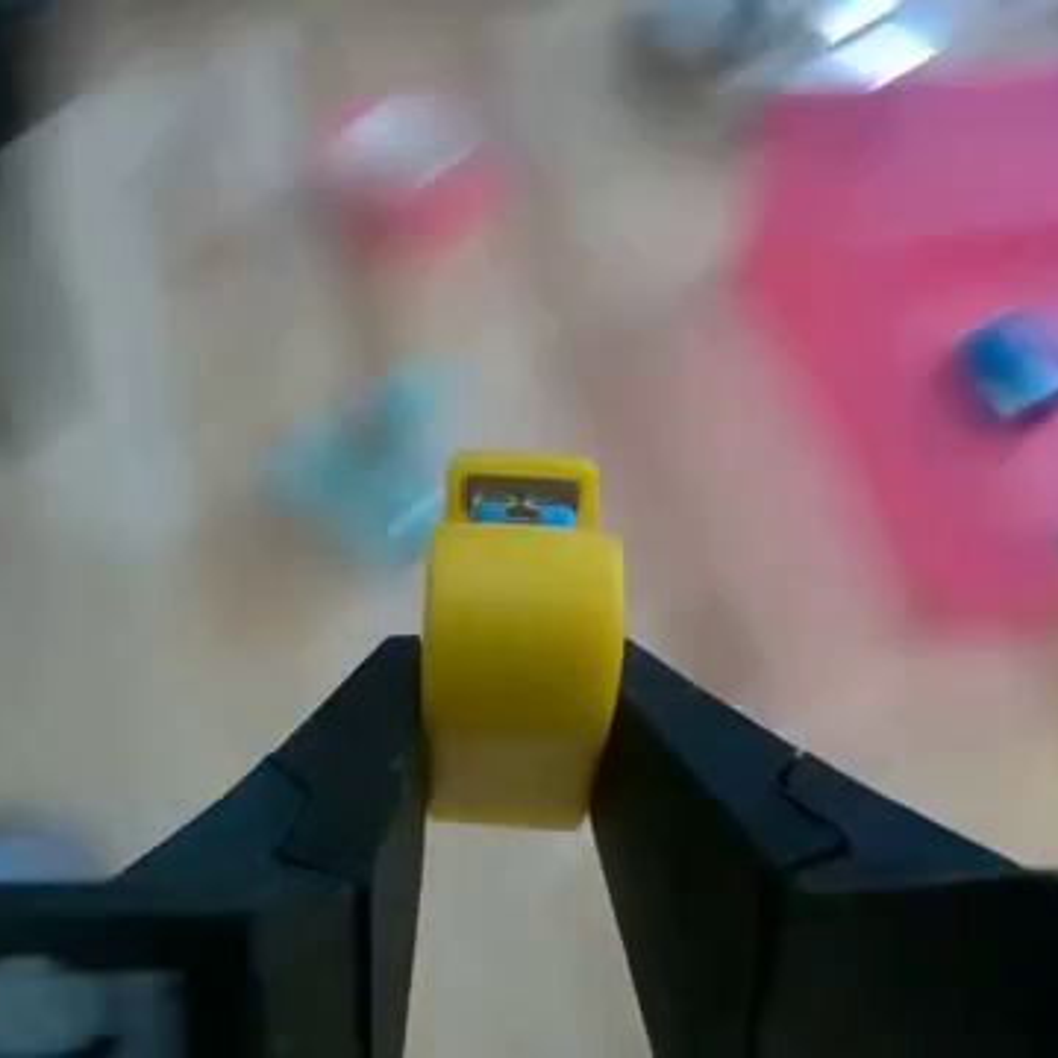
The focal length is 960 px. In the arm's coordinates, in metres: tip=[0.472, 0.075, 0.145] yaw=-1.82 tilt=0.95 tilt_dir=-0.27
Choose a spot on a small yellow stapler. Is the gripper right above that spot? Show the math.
Small yellow stapler: at (521, 636)
Where the gripper would land: (522, 690)
Gap right in the image ≈ -0.002 m
Gap up in the image ≈ -0.007 m (as if seen from straight overhead; perspective puts the point's pixel above the landing spot)
Image right, in the arm's axes = (cos(yaw), sin(yaw)) = (cos(-1.82), sin(-1.82)) = (-0.247, -0.969)
Image up, in the arm's axes = (-sin(yaw), cos(yaw)) = (0.969, -0.247)
Move = gap right · image right + gap up · image up = -0.002 · (-0.247, -0.969) + (-0.007) · (0.969, -0.247) = (-0.006, 0.004) m
New position = tip + move = (0.472, 0.075) + (-0.006, 0.004) = (0.466, 0.079) m
Distance to move = √((-0.006)² + 0.004²) = 0.007 m
Lined up (within 0.02 m)? 0.007 < 0.02, so yes
